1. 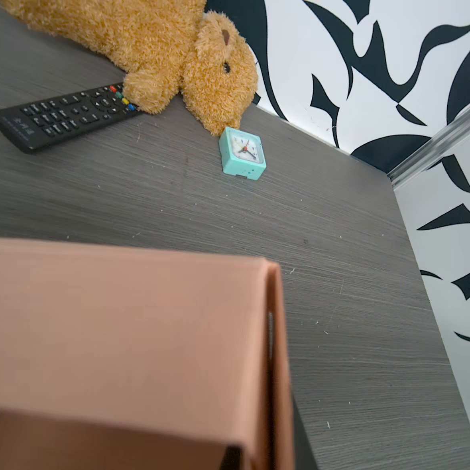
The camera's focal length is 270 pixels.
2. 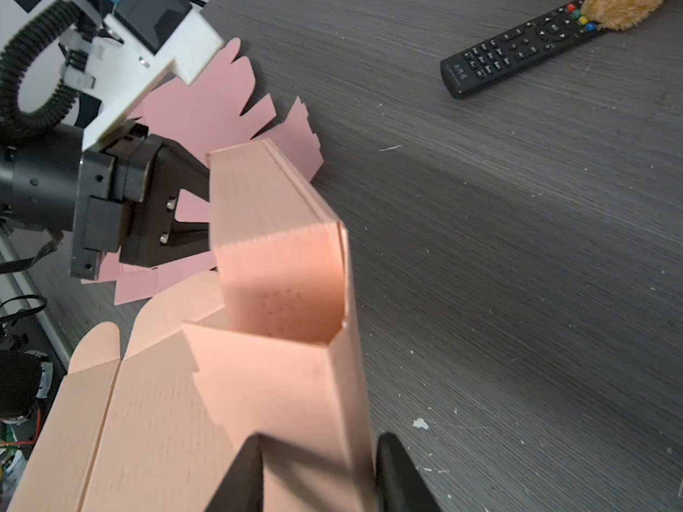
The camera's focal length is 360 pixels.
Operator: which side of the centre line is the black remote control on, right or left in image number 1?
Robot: left
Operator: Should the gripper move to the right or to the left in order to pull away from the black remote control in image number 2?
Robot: left
